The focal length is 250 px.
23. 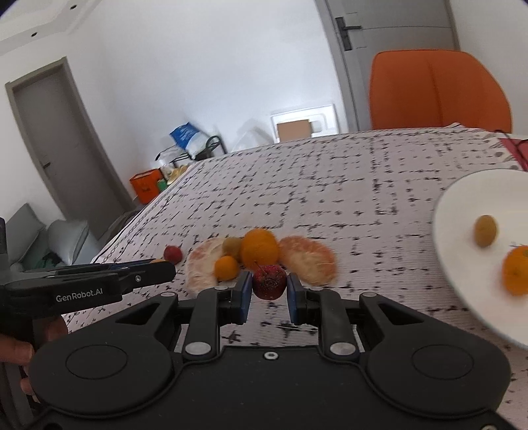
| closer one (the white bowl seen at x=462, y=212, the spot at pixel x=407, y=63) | The white bowl seen at x=462, y=212. |
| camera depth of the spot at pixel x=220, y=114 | 1799 millimetres. |
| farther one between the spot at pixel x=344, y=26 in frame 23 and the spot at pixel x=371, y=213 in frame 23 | The spot at pixel x=344, y=26 in frame 23. |
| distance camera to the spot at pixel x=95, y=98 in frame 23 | 1951 millimetres. |
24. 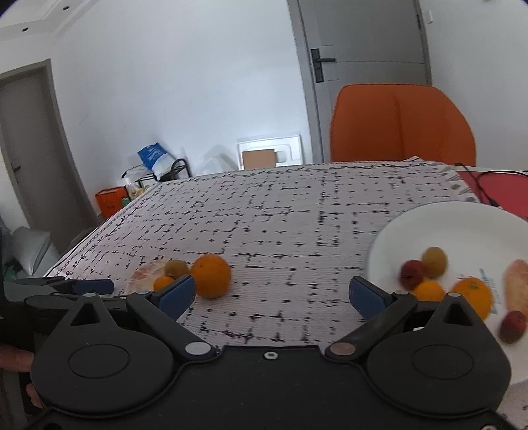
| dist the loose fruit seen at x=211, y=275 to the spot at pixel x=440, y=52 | 1639 millimetres. |
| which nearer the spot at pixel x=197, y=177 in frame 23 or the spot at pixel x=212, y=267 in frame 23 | The spot at pixel x=212, y=267 in frame 23. |
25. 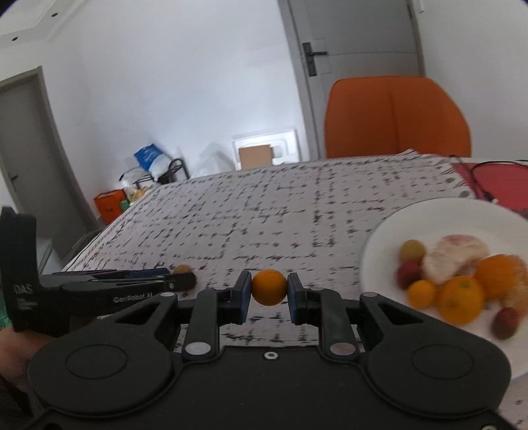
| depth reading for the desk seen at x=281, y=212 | 343 millimetres. |
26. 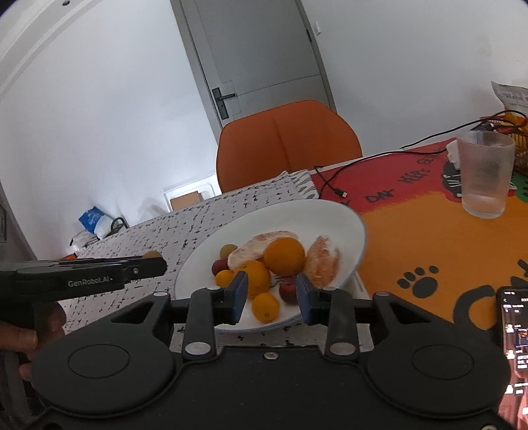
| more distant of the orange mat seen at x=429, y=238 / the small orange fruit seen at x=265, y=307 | The orange mat. |
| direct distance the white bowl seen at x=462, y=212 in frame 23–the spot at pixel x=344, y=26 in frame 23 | 1536 millimetres. |
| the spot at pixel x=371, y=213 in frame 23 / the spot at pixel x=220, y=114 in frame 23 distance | 1819 millimetres. |
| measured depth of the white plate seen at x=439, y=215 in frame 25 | 216 millimetres. |
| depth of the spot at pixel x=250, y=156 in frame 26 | 776 millimetres. |
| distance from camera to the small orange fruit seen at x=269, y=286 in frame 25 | 127 millimetres. |
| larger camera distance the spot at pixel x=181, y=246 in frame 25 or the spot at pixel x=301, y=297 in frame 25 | The spot at pixel x=181, y=246 in frame 25. |
